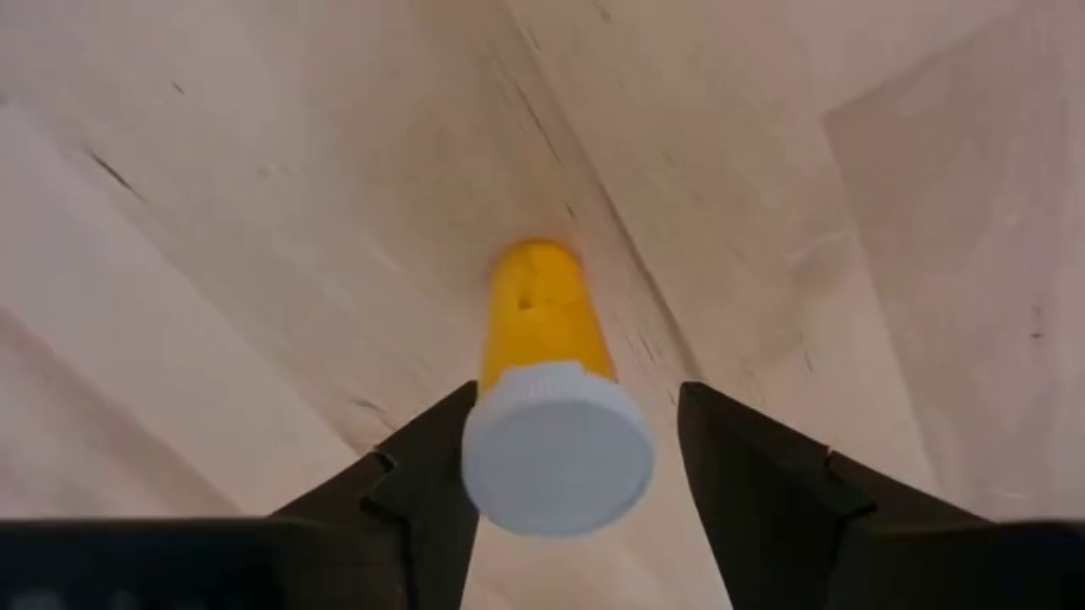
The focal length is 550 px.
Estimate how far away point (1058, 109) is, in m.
0.12
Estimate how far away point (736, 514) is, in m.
0.08
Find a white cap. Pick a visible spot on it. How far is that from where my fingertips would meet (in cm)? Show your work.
Where the fingertips would meet: pixel (592, 400), depth ~ 10.9 cm
White cap: pixel (560, 456), depth ~ 7.1 cm
Ahead = object depth - fingertip depth = 7.1 - 10.9 = -3.8 cm
Right of the fingertips ~ -0.8 cm
Down from the fingertips ~ 0.1 cm
Straight-line distance = sqrt(ahead**2 + right**2 + down**2) = sqrt((-3.8)**2 + (-0.8)**2 + 0.1**2) = 3.9 cm
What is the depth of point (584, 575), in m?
0.17
